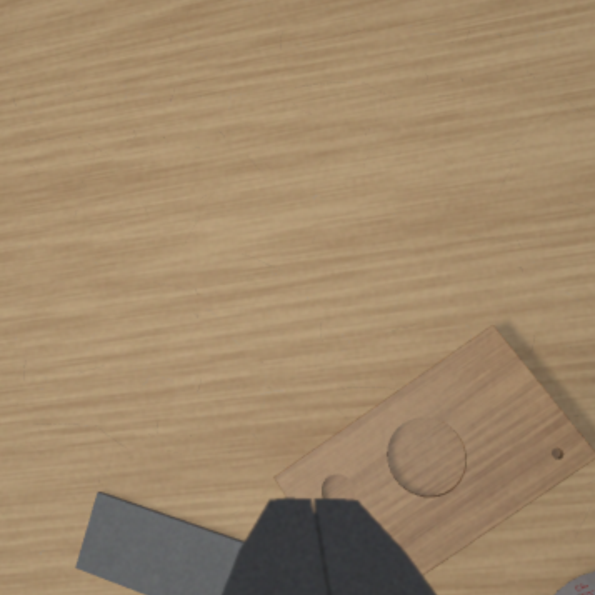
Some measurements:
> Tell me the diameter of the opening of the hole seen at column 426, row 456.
3.2cm
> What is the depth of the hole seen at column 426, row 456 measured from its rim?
0.6cm
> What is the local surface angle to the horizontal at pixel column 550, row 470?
0 deg
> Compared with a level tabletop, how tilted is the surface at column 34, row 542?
0 deg
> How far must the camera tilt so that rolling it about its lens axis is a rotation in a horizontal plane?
11 deg
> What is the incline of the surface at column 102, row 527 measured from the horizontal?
0 deg
